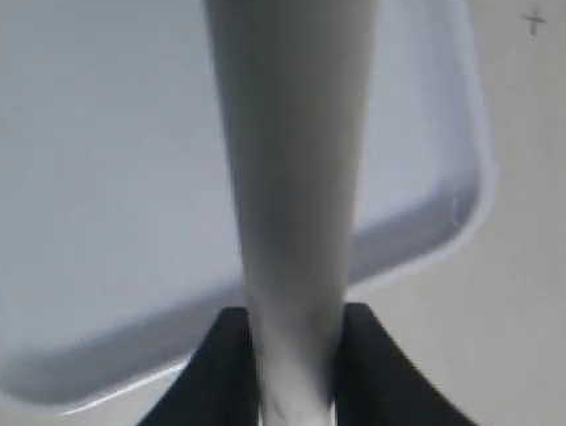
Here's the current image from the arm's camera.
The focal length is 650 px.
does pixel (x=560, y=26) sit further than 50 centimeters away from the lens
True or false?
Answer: False.
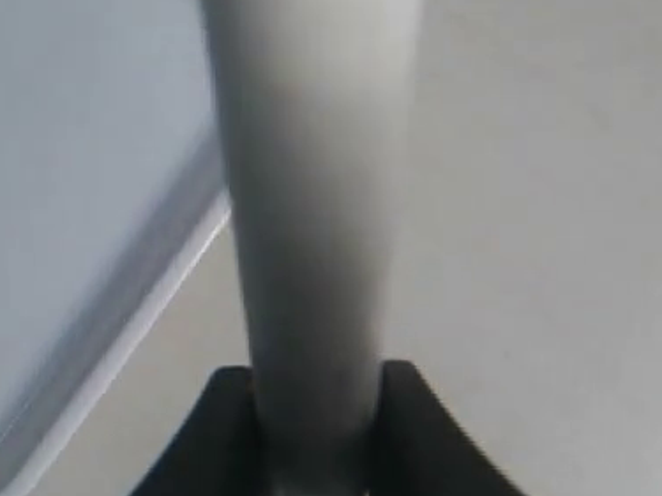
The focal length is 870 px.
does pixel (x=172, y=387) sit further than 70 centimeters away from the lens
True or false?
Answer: False.
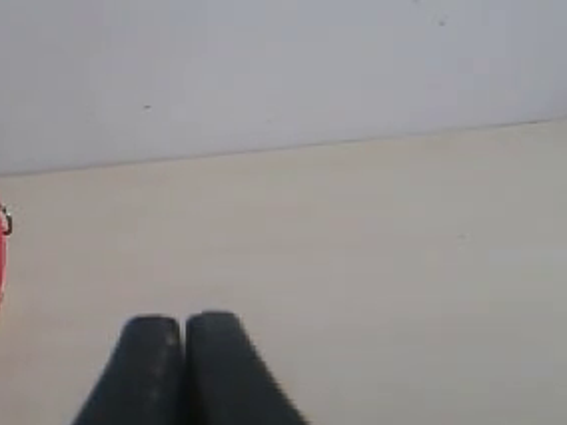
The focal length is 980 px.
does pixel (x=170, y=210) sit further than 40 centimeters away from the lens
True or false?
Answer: True.
